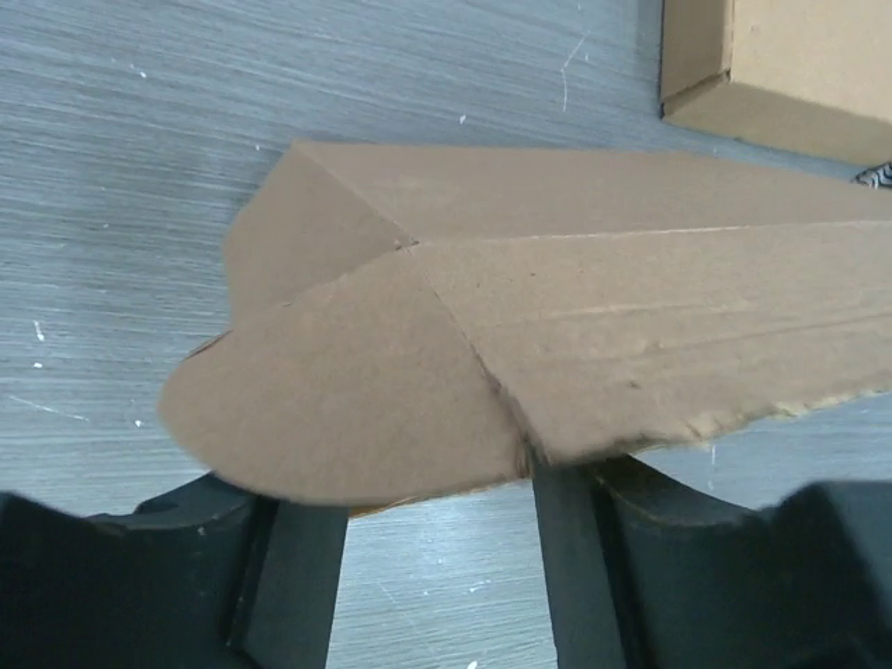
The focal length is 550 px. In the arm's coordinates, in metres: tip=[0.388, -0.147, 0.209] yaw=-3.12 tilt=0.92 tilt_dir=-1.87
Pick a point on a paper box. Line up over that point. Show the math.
Paper box: pixel (450, 310)
Where the gripper would land: (317, 355)
Error right in the image ≈ -0.008 m (as if seen from straight overhead; perspective puts the point's pixel right of the landing spot)
Error up in the image ≈ 0.023 m
Image right, in the arm's axes = (cos(yaw), sin(yaw)) = (cos(-3.12), sin(-3.12)) = (-1.000, -0.022)
Image up, in the arm's axes = (-sin(yaw), cos(yaw)) = (0.022, -1.000)
Move = error right * image right + error up * image up = -0.008 * (-1.000, -0.022) + 0.023 * (0.022, -1.000) = (0.009, -0.023) m
Target = tip + move = (0.388, -0.147) + (0.009, -0.023) = (0.397, -0.170) m
Length of the move = sqrt(0.009^2 + (-0.023)^2) = 0.025 m
Already lined up (within 0.02 m)? 0.025 >= 0.02, so no
